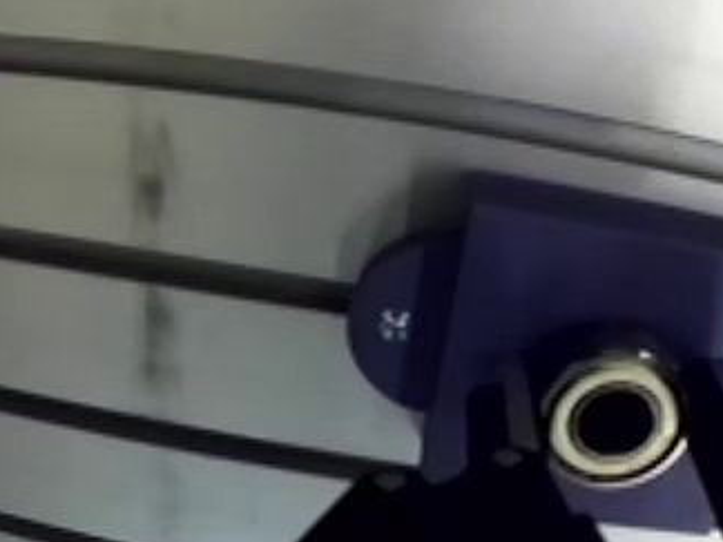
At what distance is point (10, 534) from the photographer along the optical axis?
10.11 inches

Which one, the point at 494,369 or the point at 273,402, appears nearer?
the point at 494,369

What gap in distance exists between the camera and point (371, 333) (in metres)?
0.20

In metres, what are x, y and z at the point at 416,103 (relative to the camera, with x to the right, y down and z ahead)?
(0.012, -0.038, 0.192)

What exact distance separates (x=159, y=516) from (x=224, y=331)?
6.9 cm

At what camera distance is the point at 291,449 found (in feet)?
0.77

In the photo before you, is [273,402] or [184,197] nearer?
[184,197]

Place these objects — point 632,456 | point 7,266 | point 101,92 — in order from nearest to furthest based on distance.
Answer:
1. point 632,456
2. point 101,92
3. point 7,266

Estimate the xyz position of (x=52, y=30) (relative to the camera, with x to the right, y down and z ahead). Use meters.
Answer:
(-0.074, -0.057, 0.188)

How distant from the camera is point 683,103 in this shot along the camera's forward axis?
0.18 m

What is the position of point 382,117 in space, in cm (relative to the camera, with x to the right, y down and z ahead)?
(0.4, -3.4, 18.9)

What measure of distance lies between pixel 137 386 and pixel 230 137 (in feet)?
0.25

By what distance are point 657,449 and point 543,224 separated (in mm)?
53

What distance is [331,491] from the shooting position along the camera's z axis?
0.760ft

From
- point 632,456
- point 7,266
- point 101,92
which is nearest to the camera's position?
point 632,456

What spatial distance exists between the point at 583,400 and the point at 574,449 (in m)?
0.01

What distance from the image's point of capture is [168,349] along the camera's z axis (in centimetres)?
21.9

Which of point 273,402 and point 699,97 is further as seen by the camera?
point 273,402

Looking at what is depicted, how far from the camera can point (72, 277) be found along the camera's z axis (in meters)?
0.21

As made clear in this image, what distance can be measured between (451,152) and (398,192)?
0.61 inches

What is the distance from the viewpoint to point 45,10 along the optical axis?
0.610 feet

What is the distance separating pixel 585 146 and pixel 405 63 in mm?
45

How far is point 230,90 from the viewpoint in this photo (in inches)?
7.67
